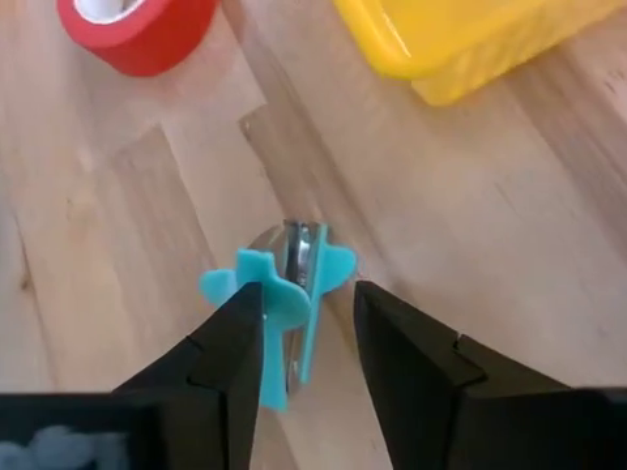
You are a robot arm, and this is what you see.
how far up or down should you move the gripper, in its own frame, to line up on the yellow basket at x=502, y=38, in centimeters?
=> up: 6.6 cm
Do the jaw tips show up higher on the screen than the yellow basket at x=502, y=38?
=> no
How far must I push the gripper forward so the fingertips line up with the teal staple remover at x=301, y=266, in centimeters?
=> about 1.4 cm
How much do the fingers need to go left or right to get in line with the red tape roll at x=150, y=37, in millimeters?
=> left: 57 mm
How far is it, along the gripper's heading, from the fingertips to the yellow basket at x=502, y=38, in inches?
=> about 1.6 in
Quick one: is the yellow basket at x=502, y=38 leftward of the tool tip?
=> no
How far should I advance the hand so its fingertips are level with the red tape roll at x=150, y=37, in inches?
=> about 3.0 in
